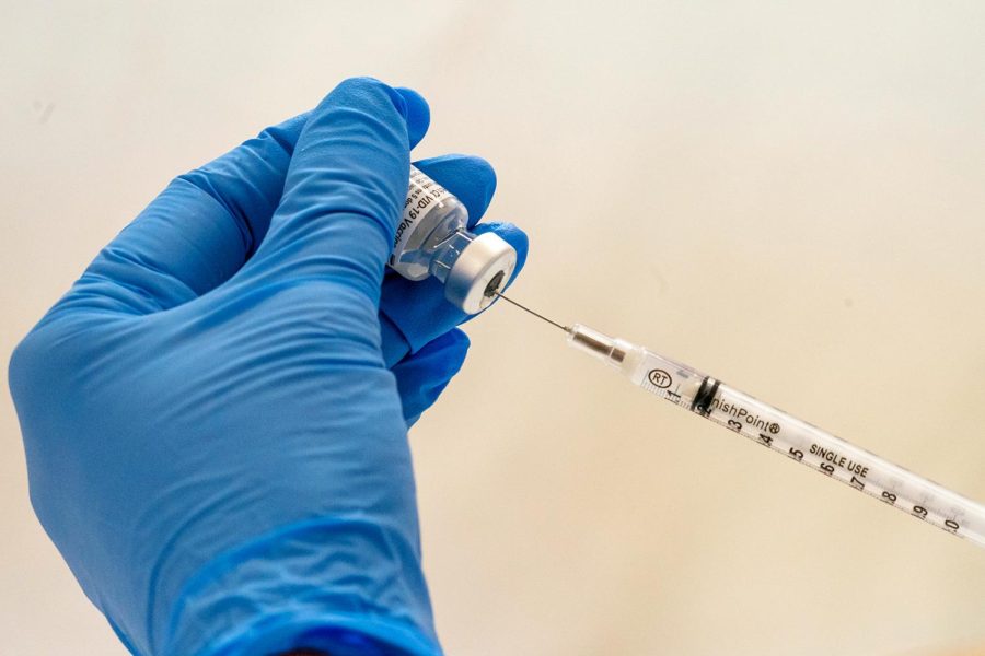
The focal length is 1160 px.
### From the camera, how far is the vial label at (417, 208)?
7.8 inches, roughly.

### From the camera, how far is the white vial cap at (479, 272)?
7.5 inches, roughly.

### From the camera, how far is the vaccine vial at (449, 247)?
7.9 inches, roughly.

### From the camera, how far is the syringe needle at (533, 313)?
8.6 inches, roughly.

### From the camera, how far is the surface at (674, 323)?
10.5 inches, roughly.

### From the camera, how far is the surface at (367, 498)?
6.2 inches, roughly.

